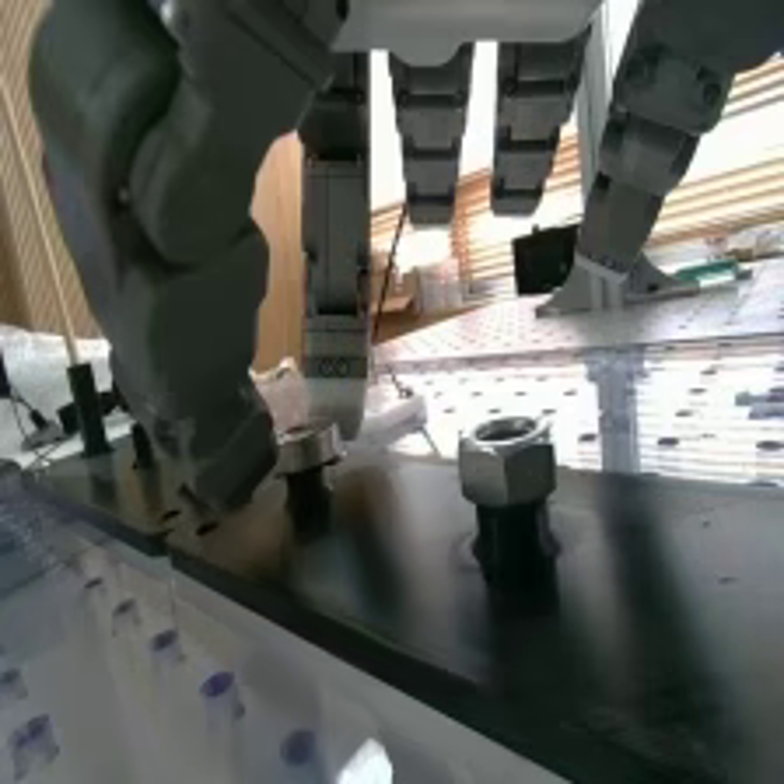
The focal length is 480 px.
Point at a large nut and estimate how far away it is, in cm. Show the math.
Location: (509, 460)
Opposite edges: (460, 462), (554, 462)
Size in pixels = 554 - 460 = 94 px
True size ≈ 1.8 cm
Distance from the camera = focal length × true size / size in pixels = 480 × 1.8 / 94 = 9.2 cm
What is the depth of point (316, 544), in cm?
11.8
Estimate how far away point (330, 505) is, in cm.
13.7
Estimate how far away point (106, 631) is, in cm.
11.8
